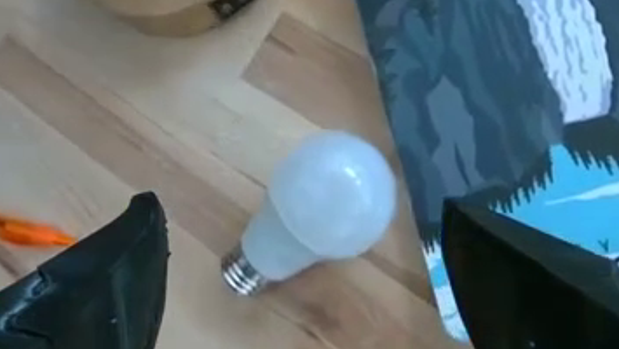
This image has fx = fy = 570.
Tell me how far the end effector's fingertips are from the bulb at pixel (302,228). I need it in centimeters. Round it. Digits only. 13
